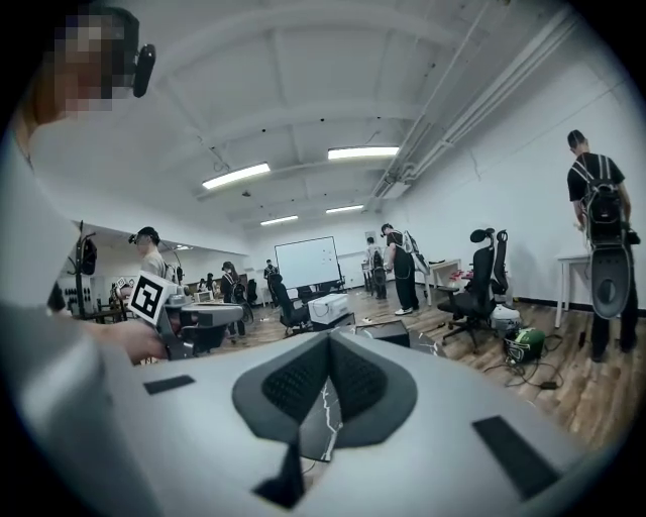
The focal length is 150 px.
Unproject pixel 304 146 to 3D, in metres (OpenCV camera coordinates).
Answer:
(-0.499, -2.352, 2.825)

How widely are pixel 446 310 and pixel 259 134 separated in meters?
3.98

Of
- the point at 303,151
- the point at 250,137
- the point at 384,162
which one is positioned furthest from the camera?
the point at 384,162

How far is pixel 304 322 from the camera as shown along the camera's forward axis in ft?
7.94

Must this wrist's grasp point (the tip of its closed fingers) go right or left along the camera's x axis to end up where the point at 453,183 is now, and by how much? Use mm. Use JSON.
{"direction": "right", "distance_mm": 2605}

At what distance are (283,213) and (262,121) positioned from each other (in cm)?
327.2

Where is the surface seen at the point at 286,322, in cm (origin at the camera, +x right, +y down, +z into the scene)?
(-64.8, 102.9, 222.3)

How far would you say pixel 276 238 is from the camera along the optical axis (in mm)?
5448

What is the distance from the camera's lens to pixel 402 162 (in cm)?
318.9

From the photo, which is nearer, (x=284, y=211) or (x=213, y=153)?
(x=213, y=153)

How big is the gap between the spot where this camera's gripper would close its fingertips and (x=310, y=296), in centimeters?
383.8

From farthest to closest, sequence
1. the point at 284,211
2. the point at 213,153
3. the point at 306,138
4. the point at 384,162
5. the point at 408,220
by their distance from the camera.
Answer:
1. the point at 284,211
2. the point at 408,220
3. the point at 384,162
4. the point at 306,138
5. the point at 213,153

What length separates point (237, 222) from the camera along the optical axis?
493.5 cm

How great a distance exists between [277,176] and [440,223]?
13.381 feet

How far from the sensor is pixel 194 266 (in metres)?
4.37

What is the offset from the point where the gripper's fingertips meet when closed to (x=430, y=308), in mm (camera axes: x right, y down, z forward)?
(1948, 924, 2371)

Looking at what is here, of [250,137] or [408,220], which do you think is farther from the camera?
[408,220]

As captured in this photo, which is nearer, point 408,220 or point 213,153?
point 213,153

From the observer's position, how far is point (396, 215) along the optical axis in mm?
5126

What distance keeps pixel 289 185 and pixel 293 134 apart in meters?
1.58

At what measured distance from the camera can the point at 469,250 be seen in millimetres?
2361

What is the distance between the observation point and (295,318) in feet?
7.29

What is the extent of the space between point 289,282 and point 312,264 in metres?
0.60

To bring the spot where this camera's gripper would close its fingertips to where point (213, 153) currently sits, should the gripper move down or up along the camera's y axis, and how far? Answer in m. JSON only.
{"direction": "up", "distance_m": 1.599}

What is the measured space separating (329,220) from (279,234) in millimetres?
1947

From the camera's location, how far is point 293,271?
301.2 cm

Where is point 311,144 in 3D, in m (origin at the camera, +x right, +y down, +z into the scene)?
(-0.346, -2.382, 2.803)
